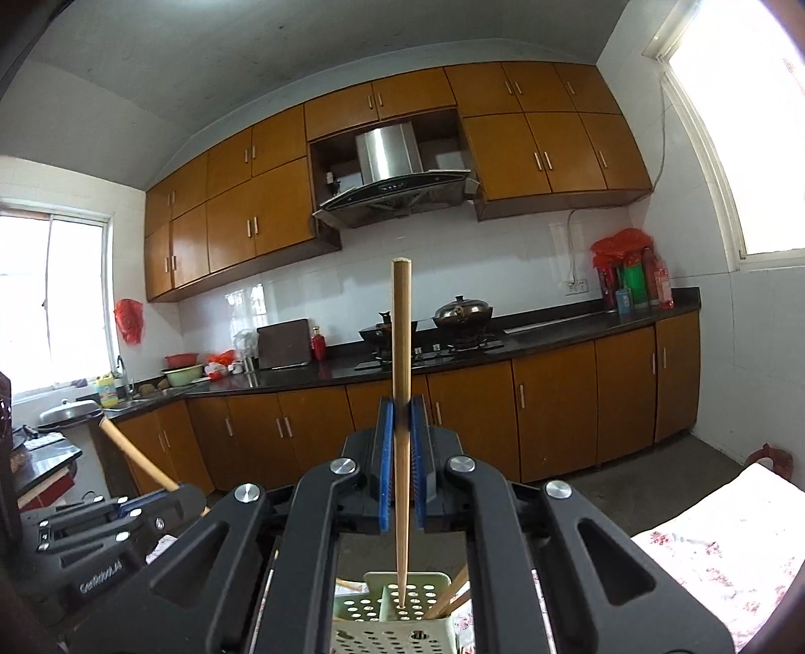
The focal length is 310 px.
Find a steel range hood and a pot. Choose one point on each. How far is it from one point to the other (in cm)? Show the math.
Steel range hood: at (398, 189), depth ≈ 145.6 cm
Pot: at (462, 314), depth ≈ 149.9 cm
Gap across the image ≈ 70.5 cm
Depth gap = 149.9 - 145.6 = 4.3 cm
Straight-line distance = √(gap across the image² + depth gap²) = √(70.5² + 4.3²) = 70.6 cm
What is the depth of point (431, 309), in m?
1.911
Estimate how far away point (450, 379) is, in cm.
134.1
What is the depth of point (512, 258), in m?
1.822
